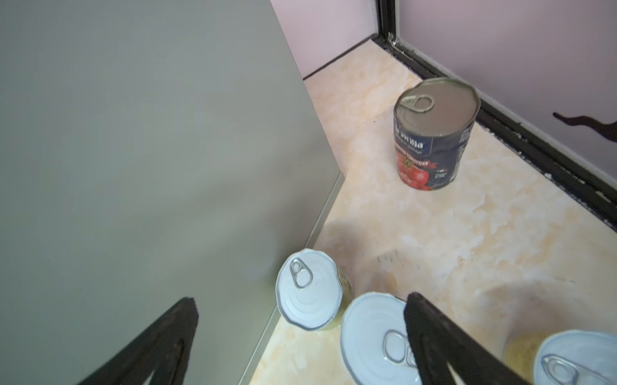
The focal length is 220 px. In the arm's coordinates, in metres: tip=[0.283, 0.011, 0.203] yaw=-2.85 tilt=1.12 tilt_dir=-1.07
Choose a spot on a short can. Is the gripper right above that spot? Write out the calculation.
Short can: pixel (313, 286)
Where the gripper would land: (356, 324)
Offset right in the picture ≈ -0.040 m
Offset up in the picture ≈ 0.034 m
Picture right, in the arm's axes = (cos(yaw), sin(yaw)) = (cos(-2.85), sin(-2.85)) = (-0.958, -0.287)
Picture up, in the arm's axes = (-sin(yaw), cos(yaw)) = (0.287, -0.958)
Move = offset right · picture right + offset up · picture up = -0.040 · (-0.958, -0.287) + 0.034 · (0.287, -0.958) = (0.048, -0.021) m
Target = tip + move = (0.283, 0.011) + (0.048, -0.021) = (0.331, -0.010) m
Distance to move = √(0.048² + (-0.021)²) = 0.052 m
Lined up (within 0.02 m)? 0.052 ≥ 0.02, so no
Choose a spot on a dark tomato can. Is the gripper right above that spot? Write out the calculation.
Dark tomato can: pixel (438, 107)
Where the gripper would land: (356, 324)
Offset right in the picture ≈ 0.119 m
Offset up in the picture ≈ 0.169 m
Picture right, in the arm's axes = (cos(yaw), sin(yaw)) = (cos(-2.85), sin(-2.85)) = (-0.958, -0.287)
Picture up, in the arm's axes = (-sin(yaw), cos(yaw)) = (0.287, -0.958)
Move = offset right · picture right + offset up · picture up = 0.119 · (-0.958, -0.287) + 0.169 · (0.287, -0.958) = (-0.065, -0.196) m
Target = tip + move = (0.283, 0.011) + (-0.065, -0.196) = (0.218, -0.185) m
Distance to move = √((-0.065)² + (-0.196)²) = 0.206 m
Lined up (within 0.02 m)? 0.206 ≥ 0.02, so no
